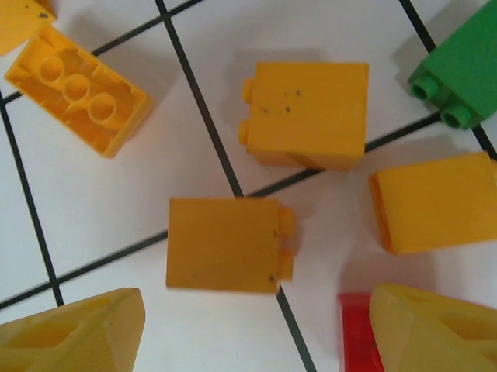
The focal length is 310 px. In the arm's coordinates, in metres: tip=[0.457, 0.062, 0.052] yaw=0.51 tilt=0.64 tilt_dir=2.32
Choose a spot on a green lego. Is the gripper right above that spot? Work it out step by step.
Green lego: at (454, 79)
Spot straight below the gripper: (258, 298)
Error right in the image ~ 0.072 m
Error up in the image ~ 0.075 m
Image right, in the arm's axes = (cos(yaw), sin(yaw)) = (cos(0.51), sin(0.51)) = (0.873, 0.488)
Image up, in the arm's axes = (-sin(yaw), cos(yaw)) = (-0.488, 0.873)
Move = error right * image right + error up * image up = 0.072 * (0.873, 0.488) + 0.075 * (-0.488, 0.873) = (0.026, 0.101) m
New position = tip + move = (0.457, 0.062) + (0.026, 0.101) = (0.483, 0.163) m
Distance to move = sqrt(0.026**2 + 0.101**2) = 0.104 m
Lined up (within 0.02 m)? 0.104 >= 0.02, so no
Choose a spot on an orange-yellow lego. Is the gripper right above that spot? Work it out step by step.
Orange-yellow lego: at (306, 123)
Spot straight below the gripper: (258, 298)
Error right in the image ~ 0.017 m
Error up in the image ~ 0.058 m
Image right, in the arm's axes = (cos(yaw), sin(yaw)) = (cos(0.51), sin(0.51)) = (0.873, 0.488)
Image up, in the arm's axes = (-sin(yaw), cos(yaw)) = (-0.488, 0.873)
Move = error right * image right + error up * image up = 0.017 * (0.873, 0.488) + 0.058 * (-0.488, 0.873) = (-0.013, 0.059) m
New position = tip + move = (0.457, 0.062) + (-0.013, 0.059) = (0.444, 0.121) m
Distance to move = sqrt((-0.013)**2 + 0.059**2) = 0.060 m
Lined up (within 0.02 m)? 0.060 >= 0.02, so no
